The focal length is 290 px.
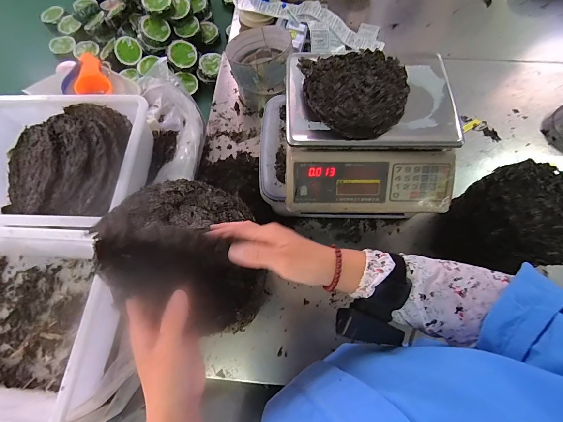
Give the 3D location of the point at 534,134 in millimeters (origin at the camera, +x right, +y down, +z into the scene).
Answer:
(845, -255, 973)

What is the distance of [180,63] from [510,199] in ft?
6.058

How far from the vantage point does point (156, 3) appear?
5.834 feet

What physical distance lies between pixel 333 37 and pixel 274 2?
240 millimetres

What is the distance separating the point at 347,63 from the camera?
0.592 meters

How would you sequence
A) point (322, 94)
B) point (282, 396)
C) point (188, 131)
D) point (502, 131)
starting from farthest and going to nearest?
1. point (502, 131)
2. point (188, 131)
3. point (322, 94)
4. point (282, 396)

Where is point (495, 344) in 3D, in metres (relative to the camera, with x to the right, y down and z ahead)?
(0.207, 0.129, 0.282)

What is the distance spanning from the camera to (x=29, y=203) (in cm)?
57.7

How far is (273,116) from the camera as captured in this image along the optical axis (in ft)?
2.397

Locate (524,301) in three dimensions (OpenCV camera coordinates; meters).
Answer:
(0.226, 0.084, 0.270)

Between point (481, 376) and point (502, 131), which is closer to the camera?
point (481, 376)

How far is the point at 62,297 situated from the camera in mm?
554

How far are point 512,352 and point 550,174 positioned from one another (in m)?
0.528

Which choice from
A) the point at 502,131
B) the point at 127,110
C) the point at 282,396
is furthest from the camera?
the point at 502,131

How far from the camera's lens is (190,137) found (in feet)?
2.352

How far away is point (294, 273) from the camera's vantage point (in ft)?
0.984

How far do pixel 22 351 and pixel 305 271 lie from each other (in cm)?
56.6

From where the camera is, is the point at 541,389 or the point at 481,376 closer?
the point at 541,389

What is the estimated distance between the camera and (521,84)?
1.023 m

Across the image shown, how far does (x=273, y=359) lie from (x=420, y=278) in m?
0.500

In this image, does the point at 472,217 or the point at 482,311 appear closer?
the point at 482,311

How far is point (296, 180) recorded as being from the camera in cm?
58.6

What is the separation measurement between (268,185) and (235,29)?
84.9 centimetres
